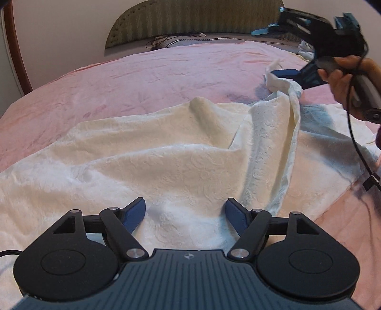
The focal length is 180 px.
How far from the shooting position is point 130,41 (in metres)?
1.129

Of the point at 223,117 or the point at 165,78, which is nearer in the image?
the point at 223,117

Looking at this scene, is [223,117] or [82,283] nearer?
[82,283]

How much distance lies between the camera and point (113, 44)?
1.093 m

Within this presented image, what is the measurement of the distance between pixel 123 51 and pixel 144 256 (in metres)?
1.528

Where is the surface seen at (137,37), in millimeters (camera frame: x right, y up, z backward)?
(-400, 973, -1126)

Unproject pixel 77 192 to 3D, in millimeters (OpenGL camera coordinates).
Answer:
(-113, -32, -155)

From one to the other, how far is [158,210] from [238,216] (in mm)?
67

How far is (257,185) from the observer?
6.13 inches

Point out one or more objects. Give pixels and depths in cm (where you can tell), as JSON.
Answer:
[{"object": "pink bedspread", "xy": [143, 73], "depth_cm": 40.9}, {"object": "green padded headboard", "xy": [190, 21], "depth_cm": 116.9}, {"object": "black cable", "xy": [351, 129]}]

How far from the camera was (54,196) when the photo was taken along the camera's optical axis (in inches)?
5.86

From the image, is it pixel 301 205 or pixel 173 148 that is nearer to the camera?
pixel 301 205

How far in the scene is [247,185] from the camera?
6.32 inches

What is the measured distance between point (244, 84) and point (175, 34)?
1.261 metres

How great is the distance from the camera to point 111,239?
0.071 m

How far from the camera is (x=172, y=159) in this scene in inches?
6.94

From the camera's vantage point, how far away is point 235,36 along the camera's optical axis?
1365 millimetres

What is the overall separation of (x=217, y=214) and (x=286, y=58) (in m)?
0.733
